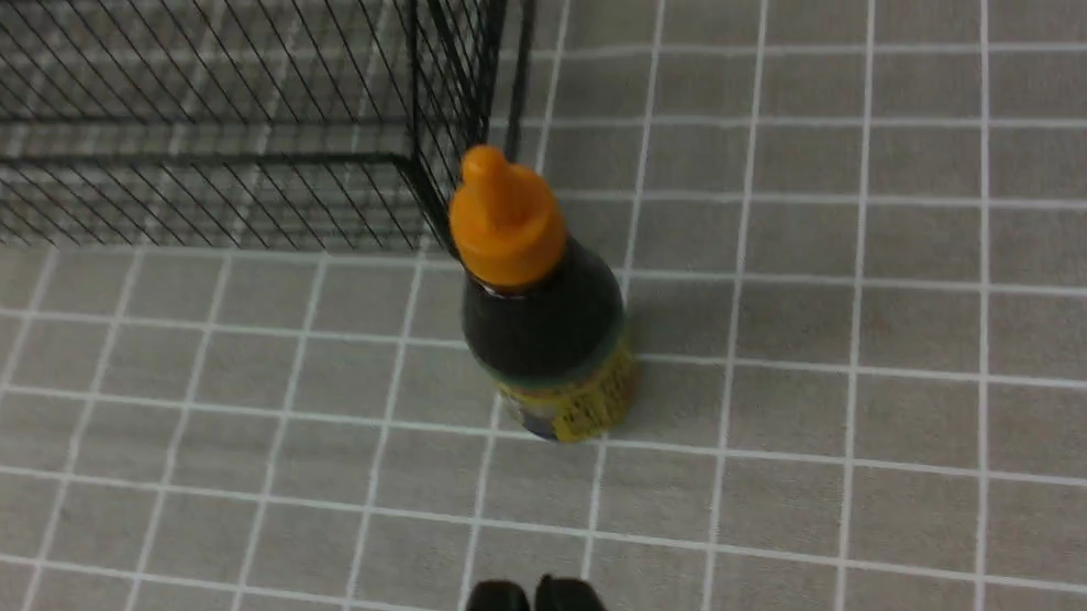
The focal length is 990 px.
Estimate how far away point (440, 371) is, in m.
0.44
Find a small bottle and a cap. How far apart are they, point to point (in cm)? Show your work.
Small bottle: pixel (545, 315), depth ~ 31.1 cm
Cap: pixel (506, 217), depth ~ 27.6 cm
Offset in the image plane ~ 2.8 cm
Depth offset = 31.1 - 27.6 = 3.5 cm
Straight-line distance = sqrt(offset in the image plane**2 + depth offset**2) = sqrt(2.8**2 + 3.5**2) = 4.5 cm
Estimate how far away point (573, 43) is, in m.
0.49
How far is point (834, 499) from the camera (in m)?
0.39
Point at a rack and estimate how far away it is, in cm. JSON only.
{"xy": [247, 115], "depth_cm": 51.7}
